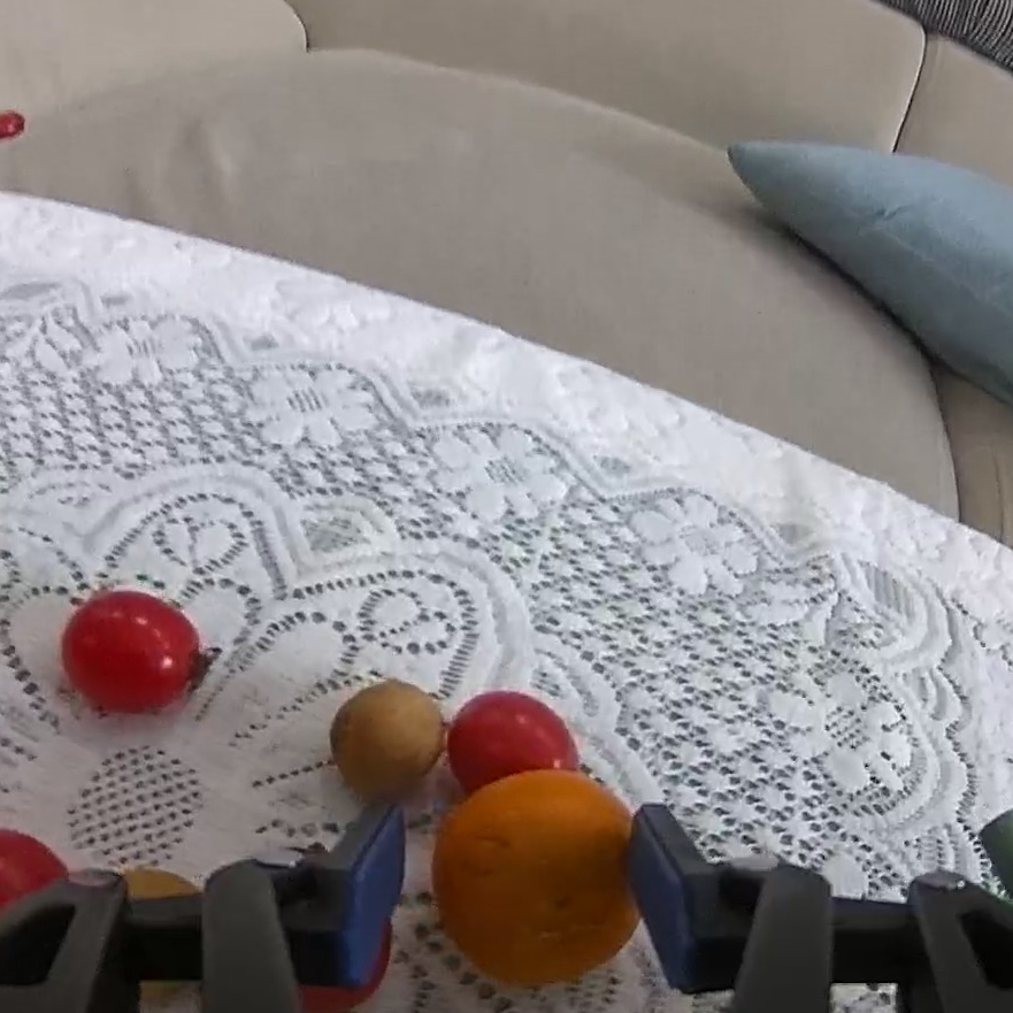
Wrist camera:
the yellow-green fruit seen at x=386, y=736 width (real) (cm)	2.8
